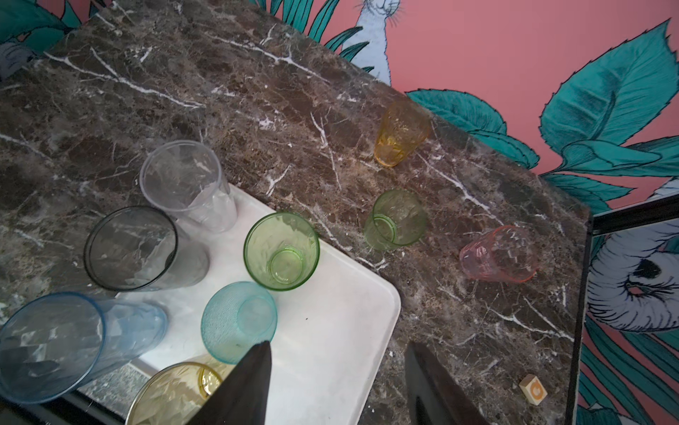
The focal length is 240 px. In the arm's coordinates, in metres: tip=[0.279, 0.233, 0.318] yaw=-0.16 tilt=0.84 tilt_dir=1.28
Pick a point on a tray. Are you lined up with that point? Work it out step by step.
Tray: pixel (338, 316)
Where the gripper would land if it went straight down: (307, 326)
Gap right in the picture ≈ 0.048 m
Gap up in the picture ≈ 0.014 m
Picture right, in the arm's axes = (cos(yaw), sin(yaw)) = (cos(-0.16), sin(-0.16)) = (0.987, -0.159)
Picture up, in the arm's axes = (-sin(yaw), cos(yaw)) = (0.159, 0.987)
Move = gap right · picture right + gap up · picture up = 0.048 · (0.987, -0.159) + 0.014 · (0.159, 0.987) = (0.050, 0.006) m
Target = tip + move = (0.279, 0.233) + (0.050, 0.006) = (0.329, 0.239) m
Length of the move = √(0.050² + 0.006²) = 0.050 m
Lined up (within 0.02 m)? 0.050 ≥ 0.02, so no
